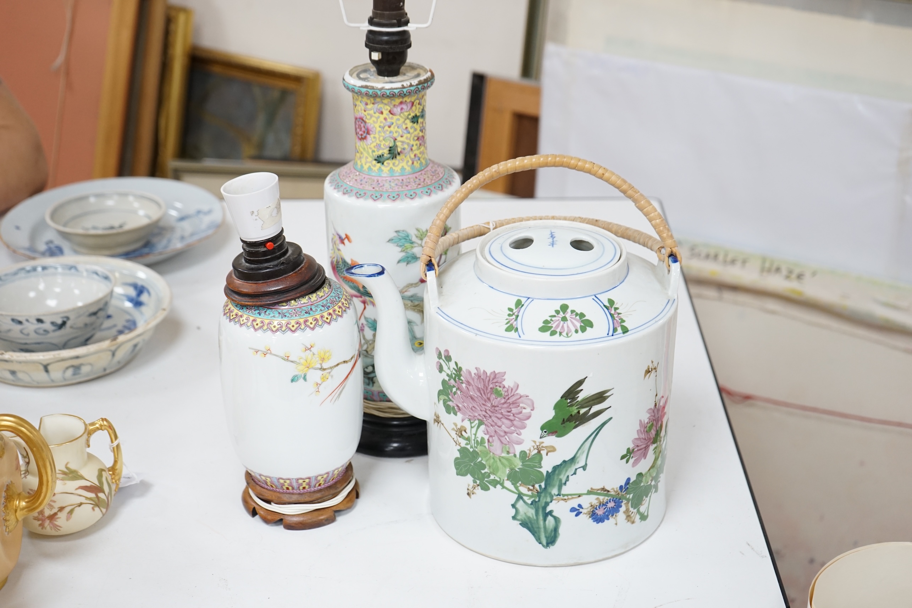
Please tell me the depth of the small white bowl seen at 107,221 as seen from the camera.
124.7 cm, roughly.

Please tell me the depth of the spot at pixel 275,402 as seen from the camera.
81.8 cm, roughly.

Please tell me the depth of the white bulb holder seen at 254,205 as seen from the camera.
78.8 cm, roughly.

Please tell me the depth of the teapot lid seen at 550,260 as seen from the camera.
81.0 cm, roughly.

